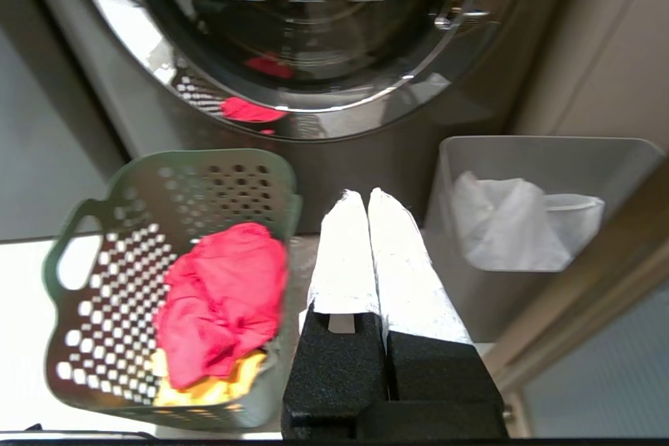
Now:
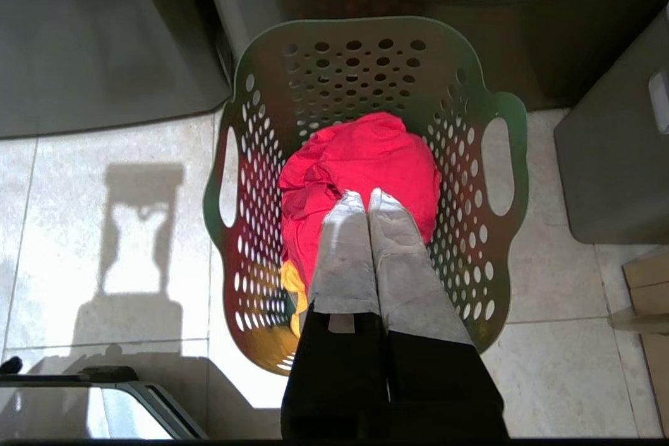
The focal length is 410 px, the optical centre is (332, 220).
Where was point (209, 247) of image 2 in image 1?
hidden
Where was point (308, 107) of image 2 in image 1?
[193, 217]
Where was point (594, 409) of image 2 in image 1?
out of view
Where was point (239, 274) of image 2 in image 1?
[77, 333]
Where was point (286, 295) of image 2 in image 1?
[154, 378]
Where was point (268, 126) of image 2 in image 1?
[155, 230]
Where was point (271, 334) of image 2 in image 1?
[109, 399]
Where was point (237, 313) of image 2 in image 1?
[64, 364]
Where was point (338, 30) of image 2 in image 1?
[199, 158]
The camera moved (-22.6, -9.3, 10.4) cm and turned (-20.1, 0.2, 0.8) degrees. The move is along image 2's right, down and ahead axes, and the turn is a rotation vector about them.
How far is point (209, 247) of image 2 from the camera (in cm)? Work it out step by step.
In image 1: hidden, so can't triangulate
Depth by eye ≈ 69.8 cm
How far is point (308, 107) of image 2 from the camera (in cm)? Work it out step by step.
In image 1: (193, 217)
Lens distortion: small
Without the rotation = (193, 217) rotated by (20.1, -0.2, -0.8) degrees = (181, 69)
Shift in x = 181 − 308 = -127 px
Pixels from centre = 181 − 332 = -151 px
Depth = (focal length × move right − pixels from centre × move ahead) ÷ shift = (410 × (-22.6) − (-151) × 10.4) ÷ (-127) = (-9266 − (-1570.4)) ÷ (-127) = -7695.6 ÷ (-127) = 60.6 cm
